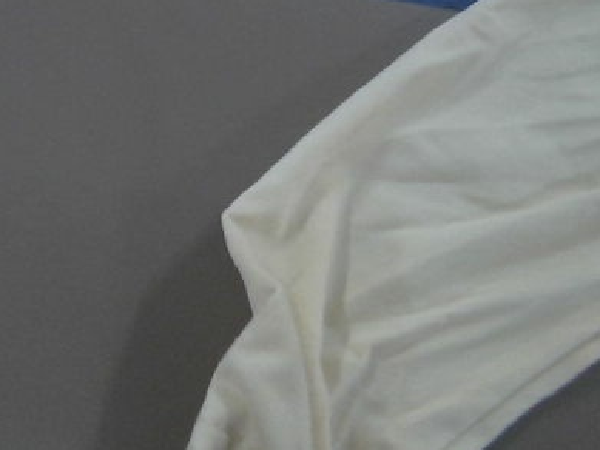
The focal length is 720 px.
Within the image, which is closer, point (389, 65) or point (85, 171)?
point (85, 171)

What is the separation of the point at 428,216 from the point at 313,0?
79 mm

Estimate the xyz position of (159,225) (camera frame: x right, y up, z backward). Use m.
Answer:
(-0.042, 0.000, -0.211)

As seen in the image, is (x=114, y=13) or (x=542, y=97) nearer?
(x=114, y=13)

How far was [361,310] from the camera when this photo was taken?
0.22 m

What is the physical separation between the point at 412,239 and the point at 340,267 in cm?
2.5

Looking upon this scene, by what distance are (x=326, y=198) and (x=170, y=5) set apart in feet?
0.26

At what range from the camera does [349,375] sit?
0.21 metres

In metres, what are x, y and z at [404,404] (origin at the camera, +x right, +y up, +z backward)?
(0.030, -0.052, -0.218)

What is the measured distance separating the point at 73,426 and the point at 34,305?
35 mm

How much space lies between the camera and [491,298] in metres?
0.23

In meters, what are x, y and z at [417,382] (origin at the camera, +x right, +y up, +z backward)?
(0.034, -0.046, -0.219)

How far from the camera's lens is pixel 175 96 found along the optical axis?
0.712 feet

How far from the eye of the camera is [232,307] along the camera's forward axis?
0.21 m

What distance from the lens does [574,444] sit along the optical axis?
230 millimetres

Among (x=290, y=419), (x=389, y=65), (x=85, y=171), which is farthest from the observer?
(x=389, y=65)

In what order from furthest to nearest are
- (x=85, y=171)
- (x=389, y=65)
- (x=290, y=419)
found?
(x=389, y=65)
(x=85, y=171)
(x=290, y=419)

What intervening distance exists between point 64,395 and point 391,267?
0.332 feet

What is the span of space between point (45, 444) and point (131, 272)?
0.05 m

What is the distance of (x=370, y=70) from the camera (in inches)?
9.11

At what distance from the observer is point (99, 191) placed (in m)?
0.21

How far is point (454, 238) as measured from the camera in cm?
22.6
